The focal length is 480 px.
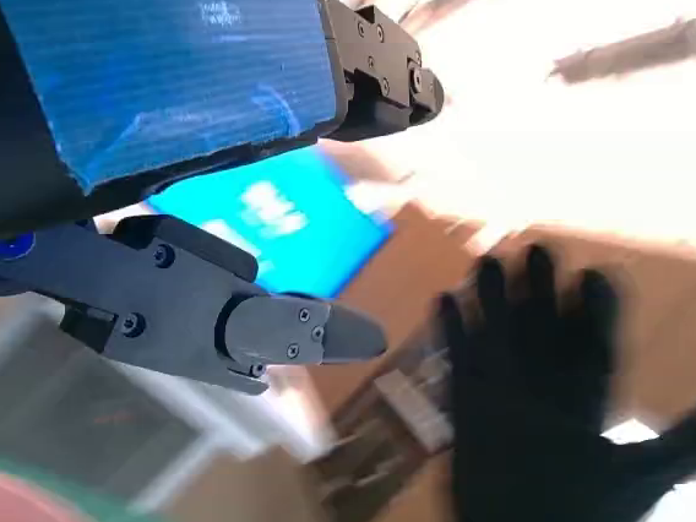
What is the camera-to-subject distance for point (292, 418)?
3.591ft

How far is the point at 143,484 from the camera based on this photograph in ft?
4.26

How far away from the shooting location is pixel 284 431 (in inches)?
41.82

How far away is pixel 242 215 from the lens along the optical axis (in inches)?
44.42

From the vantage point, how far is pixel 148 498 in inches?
51.61

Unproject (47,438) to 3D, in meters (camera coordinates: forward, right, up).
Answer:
(1.210, -0.765, -0.451)

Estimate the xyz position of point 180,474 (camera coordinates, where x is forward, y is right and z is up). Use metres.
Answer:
(1.328, -0.466, -0.595)

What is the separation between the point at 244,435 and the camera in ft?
3.45

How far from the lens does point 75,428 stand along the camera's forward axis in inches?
48.48

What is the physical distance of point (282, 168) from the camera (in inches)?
44.98

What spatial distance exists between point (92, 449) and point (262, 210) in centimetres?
78.3

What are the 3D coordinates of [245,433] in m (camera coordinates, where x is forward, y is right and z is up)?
(1.051, -0.224, -0.378)

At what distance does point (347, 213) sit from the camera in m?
1.23
